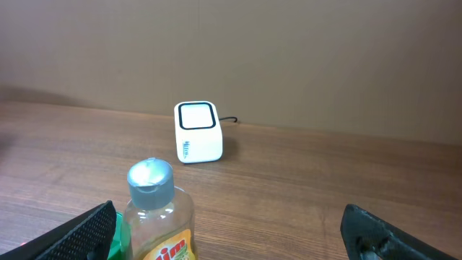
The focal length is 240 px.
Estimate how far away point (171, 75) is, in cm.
64.2
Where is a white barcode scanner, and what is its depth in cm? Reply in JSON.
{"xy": [198, 129], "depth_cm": 46.4}
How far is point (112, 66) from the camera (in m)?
0.665
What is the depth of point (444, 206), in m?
0.374
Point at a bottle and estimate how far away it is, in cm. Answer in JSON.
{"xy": [157, 222], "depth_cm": 16.9}
